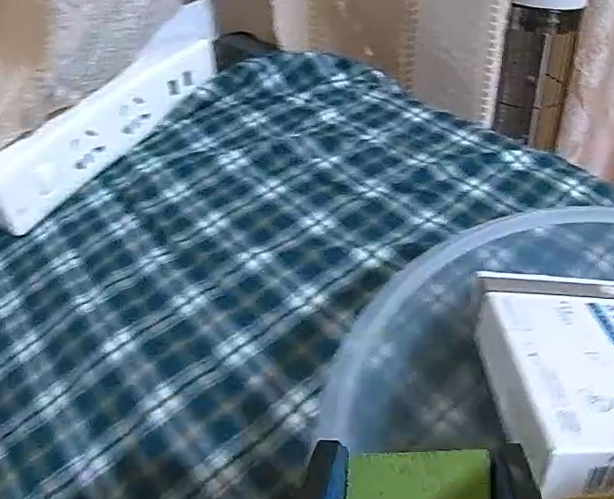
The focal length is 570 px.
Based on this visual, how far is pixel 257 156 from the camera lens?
331 millimetres

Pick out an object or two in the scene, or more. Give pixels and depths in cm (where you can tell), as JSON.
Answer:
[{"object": "white box", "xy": [598, 384], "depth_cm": 14.7}, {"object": "green dotted block", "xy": [418, 485], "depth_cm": 10.8}, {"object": "clear plastic bowl", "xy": [375, 319]}, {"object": "white power strip", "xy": [94, 149], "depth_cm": 33.9}]

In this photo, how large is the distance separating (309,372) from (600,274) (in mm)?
137

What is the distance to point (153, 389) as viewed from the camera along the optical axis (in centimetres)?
21.9

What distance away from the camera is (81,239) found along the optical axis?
0.979 feet

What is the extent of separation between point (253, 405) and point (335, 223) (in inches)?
4.27

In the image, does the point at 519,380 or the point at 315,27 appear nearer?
the point at 519,380

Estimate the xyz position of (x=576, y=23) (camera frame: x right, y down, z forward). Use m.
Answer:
(0.265, -0.242, 0.510)

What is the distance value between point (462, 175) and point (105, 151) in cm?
21.8

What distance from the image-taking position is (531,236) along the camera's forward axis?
22.0cm

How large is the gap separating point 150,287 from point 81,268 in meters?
0.047

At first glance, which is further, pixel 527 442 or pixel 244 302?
pixel 244 302

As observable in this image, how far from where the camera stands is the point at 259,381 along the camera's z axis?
21.5cm

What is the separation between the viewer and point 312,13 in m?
0.489

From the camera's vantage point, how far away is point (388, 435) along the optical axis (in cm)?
18.7

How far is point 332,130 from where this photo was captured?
34.8cm

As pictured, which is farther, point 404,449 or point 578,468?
point 404,449

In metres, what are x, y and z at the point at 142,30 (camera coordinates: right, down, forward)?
(-0.105, -0.134, 0.323)
